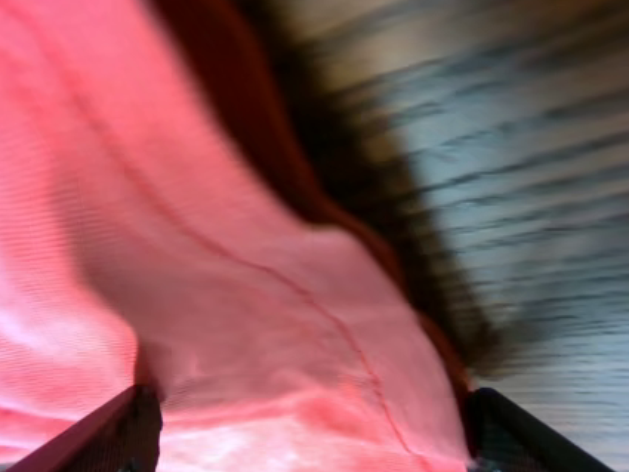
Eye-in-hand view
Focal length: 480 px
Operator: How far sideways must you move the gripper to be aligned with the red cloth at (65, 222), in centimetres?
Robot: Approximately 4.1 cm left.
